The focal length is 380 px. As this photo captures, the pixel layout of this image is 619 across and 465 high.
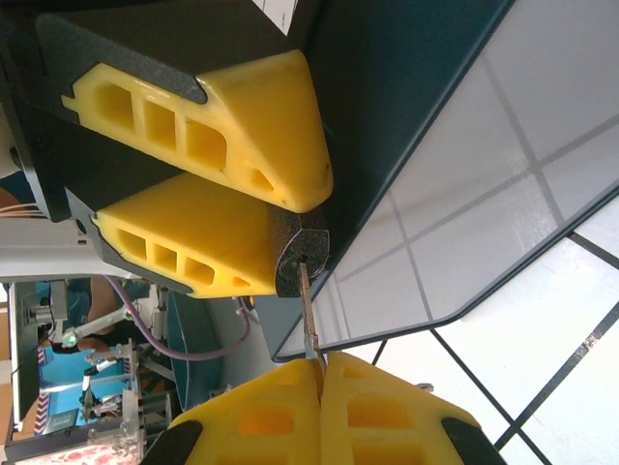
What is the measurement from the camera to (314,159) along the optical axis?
0.094 meters

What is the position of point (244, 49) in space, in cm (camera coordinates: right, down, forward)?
(-1.4, -4.1, 8.4)

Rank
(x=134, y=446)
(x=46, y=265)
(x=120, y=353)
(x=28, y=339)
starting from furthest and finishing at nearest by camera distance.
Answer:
(x=120, y=353)
(x=134, y=446)
(x=28, y=339)
(x=46, y=265)

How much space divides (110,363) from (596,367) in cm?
395.5

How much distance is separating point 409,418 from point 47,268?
0.433m

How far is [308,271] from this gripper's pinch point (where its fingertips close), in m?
0.037

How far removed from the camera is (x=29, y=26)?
84 mm

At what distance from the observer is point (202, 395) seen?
2.300 feet

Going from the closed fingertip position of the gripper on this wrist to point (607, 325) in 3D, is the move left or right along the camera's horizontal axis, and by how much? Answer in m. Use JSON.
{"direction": "right", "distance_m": 0.125}

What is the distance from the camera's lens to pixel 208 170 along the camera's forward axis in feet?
0.296

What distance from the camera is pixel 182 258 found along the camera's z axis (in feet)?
0.406

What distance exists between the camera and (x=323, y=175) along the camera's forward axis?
0.097 metres

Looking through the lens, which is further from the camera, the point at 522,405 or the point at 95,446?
the point at 95,446

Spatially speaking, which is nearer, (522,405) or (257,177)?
(257,177)

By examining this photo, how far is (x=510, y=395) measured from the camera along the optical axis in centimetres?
20.3

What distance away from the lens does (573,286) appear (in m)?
0.173

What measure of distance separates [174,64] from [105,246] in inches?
3.17

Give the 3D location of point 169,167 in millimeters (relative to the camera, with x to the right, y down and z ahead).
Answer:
(-52, -26, 143)

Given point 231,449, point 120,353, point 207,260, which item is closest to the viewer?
point 231,449

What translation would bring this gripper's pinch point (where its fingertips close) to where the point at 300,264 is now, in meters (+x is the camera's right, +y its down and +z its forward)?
(-0.005, -0.026, 0.024)

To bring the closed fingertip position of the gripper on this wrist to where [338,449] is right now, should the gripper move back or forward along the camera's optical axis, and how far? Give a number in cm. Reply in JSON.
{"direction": "back", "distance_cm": 3.8}

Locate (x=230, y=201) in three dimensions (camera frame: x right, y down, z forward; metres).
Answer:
(-0.028, -0.013, 0.138)

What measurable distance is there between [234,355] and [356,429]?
612mm

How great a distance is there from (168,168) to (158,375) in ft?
12.912

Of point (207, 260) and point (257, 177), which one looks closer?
point (257, 177)

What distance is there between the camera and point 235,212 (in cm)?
13.5

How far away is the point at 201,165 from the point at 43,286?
3.491 feet
